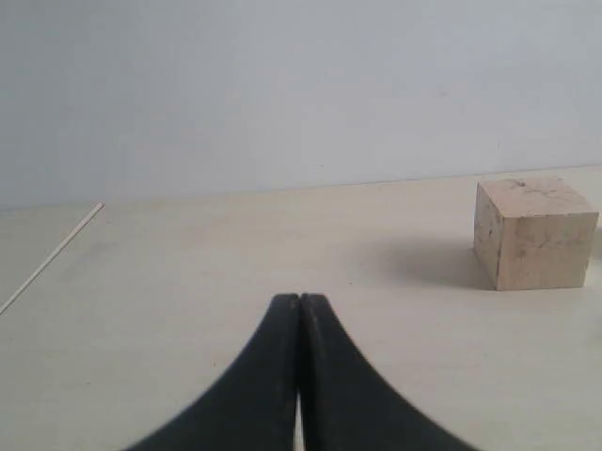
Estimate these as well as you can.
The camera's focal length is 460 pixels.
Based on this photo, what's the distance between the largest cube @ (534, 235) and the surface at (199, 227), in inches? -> about 15.8 inches
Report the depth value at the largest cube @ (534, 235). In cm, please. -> about 39.7 centimetres
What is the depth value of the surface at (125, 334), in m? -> about 0.442 metres
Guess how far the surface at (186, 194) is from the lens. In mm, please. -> about 716 millimetres
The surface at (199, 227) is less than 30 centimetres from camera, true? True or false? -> false
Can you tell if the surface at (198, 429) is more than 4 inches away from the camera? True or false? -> false
